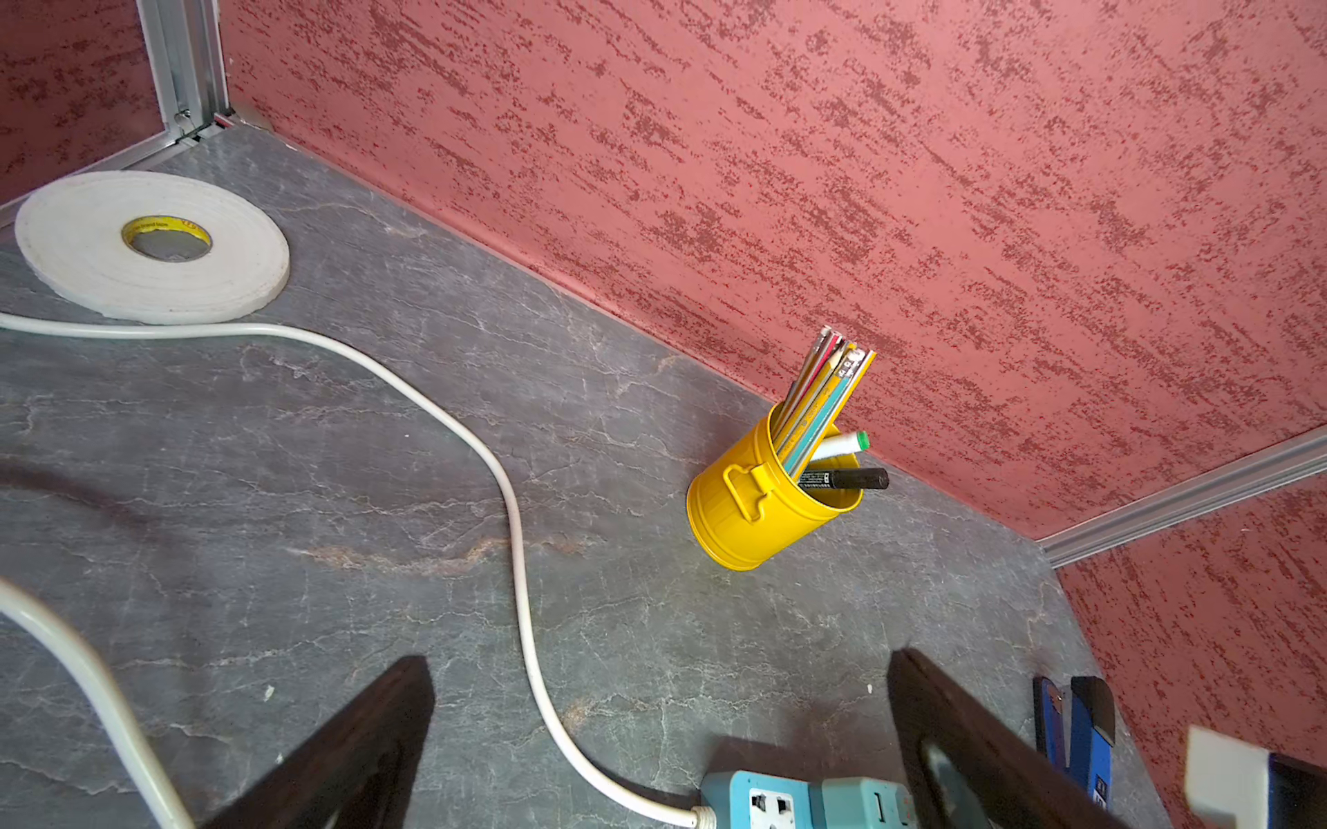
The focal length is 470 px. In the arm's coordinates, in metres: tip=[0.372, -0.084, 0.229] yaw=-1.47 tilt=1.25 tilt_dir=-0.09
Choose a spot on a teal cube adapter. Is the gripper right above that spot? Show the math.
Teal cube adapter: at (861, 804)
Spot straight below the gripper: (446, 781)
Gap right in the image ≈ 0.215 m
Gap up in the image ≈ -0.007 m
Image right, in the arm's axes = (cos(yaw), sin(yaw)) = (cos(-1.47), sin(-1.47)) = (0.101, -0.995)
Image up, in the arm's axes = (-sin(yaw), cos(yaw)) = (0.995, 0.101)
Move = gap right * image right + gap up * image up = 0.215 * (0.101, -0.995) + (-0.007) * (0.995, 0.101) = (0.015, -0.215) m
Target = tip + move = (0.372, -0.084) + (0.015, -0.215) = (0.387, -0.299) m
Length of the move = sqrt(0.015^2 + (-0.215)^2) = 0.216 m
Lined up (within 0.02 m)? 0.216 >= 0.02, so no
